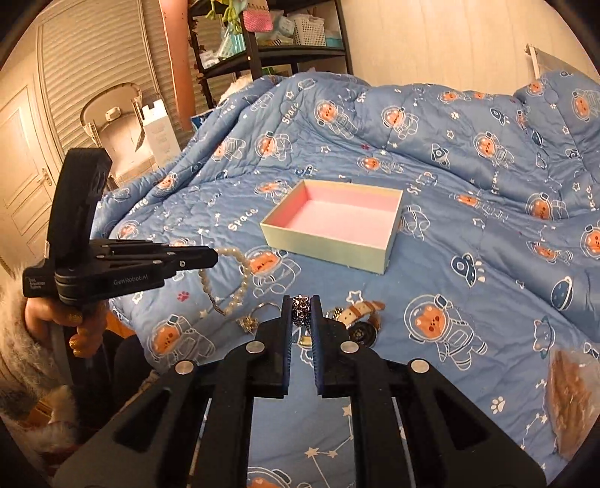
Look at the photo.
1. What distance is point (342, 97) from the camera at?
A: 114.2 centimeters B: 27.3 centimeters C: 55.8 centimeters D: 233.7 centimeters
C
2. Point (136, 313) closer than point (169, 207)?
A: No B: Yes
B
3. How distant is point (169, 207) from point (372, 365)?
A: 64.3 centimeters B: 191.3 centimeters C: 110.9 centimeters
A
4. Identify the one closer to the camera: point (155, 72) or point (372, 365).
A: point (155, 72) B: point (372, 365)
B
